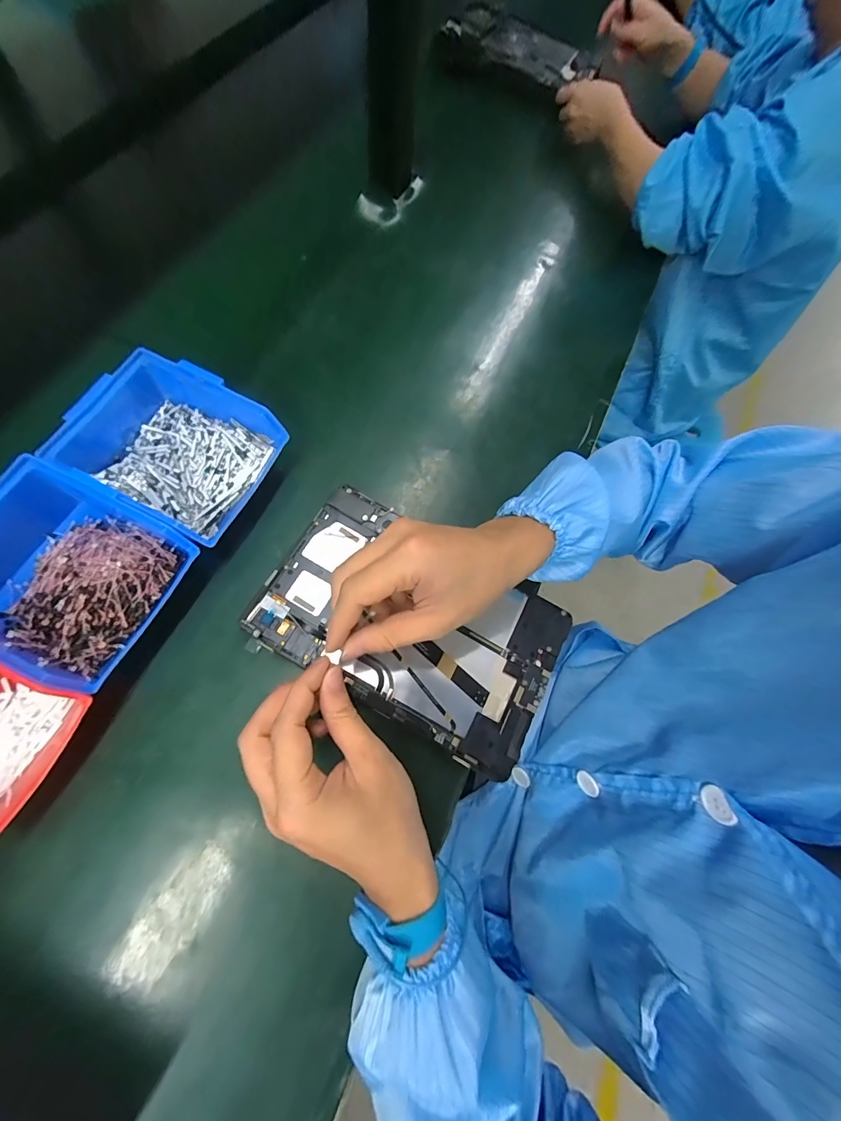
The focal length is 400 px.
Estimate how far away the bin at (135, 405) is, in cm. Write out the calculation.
Opposite edges: (86, 393), (257, 487)
True span ≈ 16.3 cm
Apparent span = √((257 − 86)² + (487 − 393)²) = 195 px
Distance from the camera = focal length × true span / apparent span = 400 × 16.3 / 195 = 33.4 cm
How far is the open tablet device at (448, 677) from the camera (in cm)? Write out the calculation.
Opposite edges: (291, 552), (540, 702)
True span ≈ 24.4 cm
Apparent span = √((540 − 291)² + (702 − 552)²) = 291 px
Distance from the camera = focal length × true span / apparent span = 400 × 24.4 / 291 = 33.5 cm
